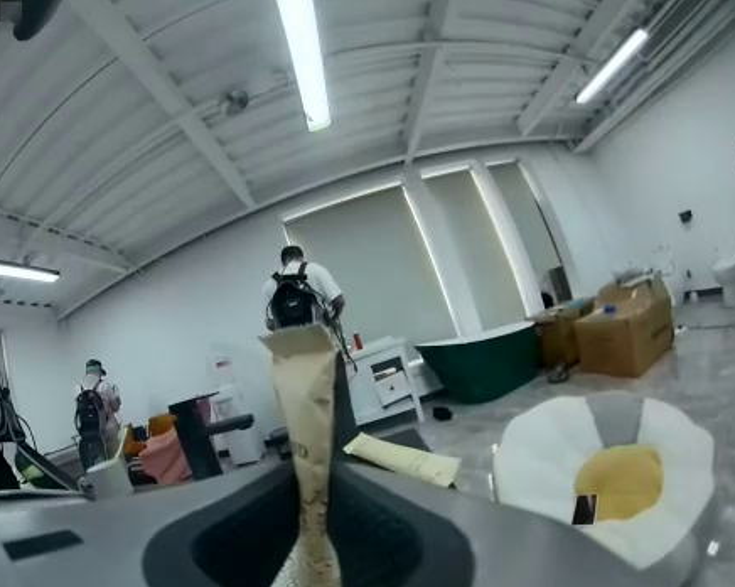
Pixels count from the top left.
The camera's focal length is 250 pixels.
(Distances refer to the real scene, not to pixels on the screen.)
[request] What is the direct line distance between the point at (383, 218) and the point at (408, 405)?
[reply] Roughly 2.08 metres.
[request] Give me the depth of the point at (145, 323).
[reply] Roughly 2.38 metres.
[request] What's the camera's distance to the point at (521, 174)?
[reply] It's roughly 3.43 metres from the lens.
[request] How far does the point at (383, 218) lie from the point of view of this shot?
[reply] Maybe 3.04 metres.
